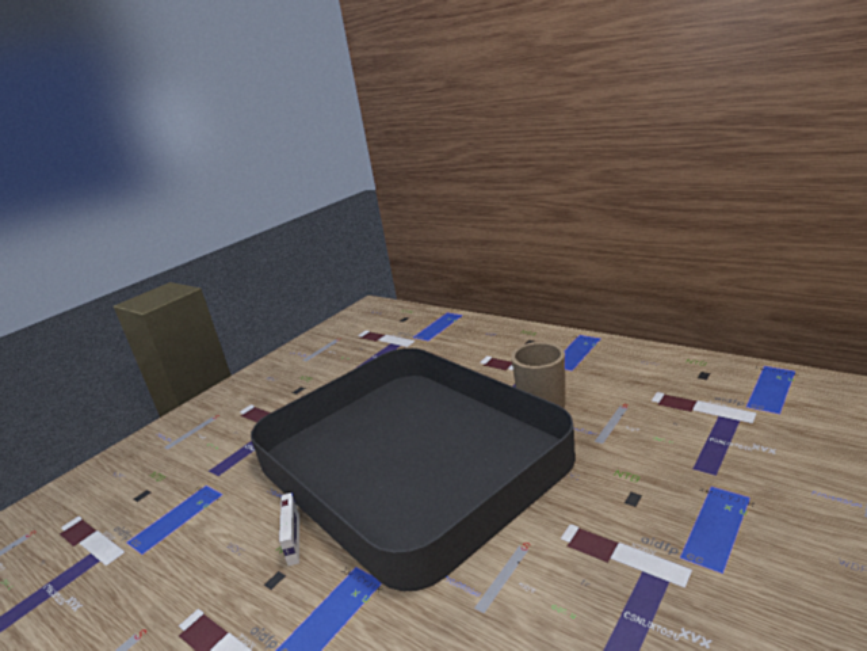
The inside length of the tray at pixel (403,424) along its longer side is 14 inches.
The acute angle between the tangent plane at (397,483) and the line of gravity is 90°.
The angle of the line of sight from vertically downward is 65°.
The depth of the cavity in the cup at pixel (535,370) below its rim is 3 inches.
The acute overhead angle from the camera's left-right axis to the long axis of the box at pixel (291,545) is 78°.
